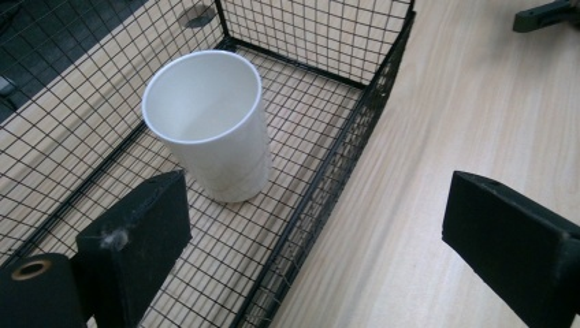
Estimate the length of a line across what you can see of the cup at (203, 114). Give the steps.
True size ~ 10.7 cm
Endpoints: (195, 52), (215, 198)
Apparent size = sqrt((215 - 195)**2 + (198 - 52)**2) = 147 px
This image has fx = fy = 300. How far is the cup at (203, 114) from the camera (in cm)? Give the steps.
Distance = focal length * true size / apparent size = 300 * 10.7 / 147 = 21.8 cm
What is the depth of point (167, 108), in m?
0.200
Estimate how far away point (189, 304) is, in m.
0.220
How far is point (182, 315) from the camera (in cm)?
21.6
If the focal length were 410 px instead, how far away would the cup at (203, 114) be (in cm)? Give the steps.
Distance = focal length * true size / apparent size = 410 * 10.7 / 147 = 29.8 cm
